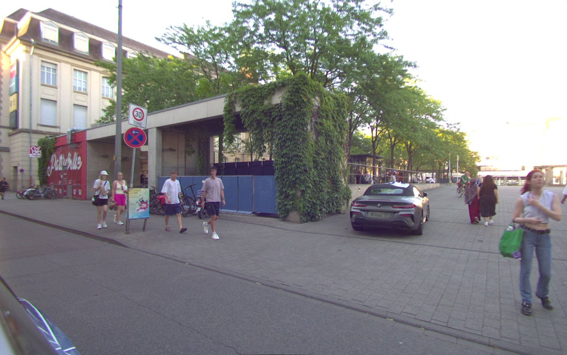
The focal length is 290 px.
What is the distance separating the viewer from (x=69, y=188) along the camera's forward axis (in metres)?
23.2

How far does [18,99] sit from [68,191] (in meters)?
21.8

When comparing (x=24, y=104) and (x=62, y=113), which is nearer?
(x=24, y=104)

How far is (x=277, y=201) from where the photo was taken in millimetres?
10662

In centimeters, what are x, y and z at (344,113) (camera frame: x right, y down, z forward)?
(284, -266, 1283)

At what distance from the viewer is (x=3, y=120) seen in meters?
37.2

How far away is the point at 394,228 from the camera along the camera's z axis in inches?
292

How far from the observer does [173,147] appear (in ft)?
56.5

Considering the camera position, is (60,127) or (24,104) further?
(60,127)

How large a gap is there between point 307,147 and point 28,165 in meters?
38.9

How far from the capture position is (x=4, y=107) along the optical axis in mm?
37303

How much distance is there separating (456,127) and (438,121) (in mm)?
5367

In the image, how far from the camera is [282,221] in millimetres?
10570

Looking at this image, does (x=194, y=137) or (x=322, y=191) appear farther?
(x=194, y=137)

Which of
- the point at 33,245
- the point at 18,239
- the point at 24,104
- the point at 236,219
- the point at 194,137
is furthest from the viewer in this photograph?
the point at 24,104

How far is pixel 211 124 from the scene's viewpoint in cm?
1543

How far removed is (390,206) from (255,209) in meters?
5.54

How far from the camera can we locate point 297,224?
10201 mm

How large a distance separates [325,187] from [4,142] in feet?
148

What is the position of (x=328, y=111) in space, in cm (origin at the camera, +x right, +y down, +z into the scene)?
(197, -247, 1164)

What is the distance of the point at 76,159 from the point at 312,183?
20493mm

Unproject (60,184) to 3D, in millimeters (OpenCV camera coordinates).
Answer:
(-18151, 626, 24493)

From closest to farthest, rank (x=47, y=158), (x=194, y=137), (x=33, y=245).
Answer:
(x=33, y=245)
(x=194, y=137)
(x=47, y=158)
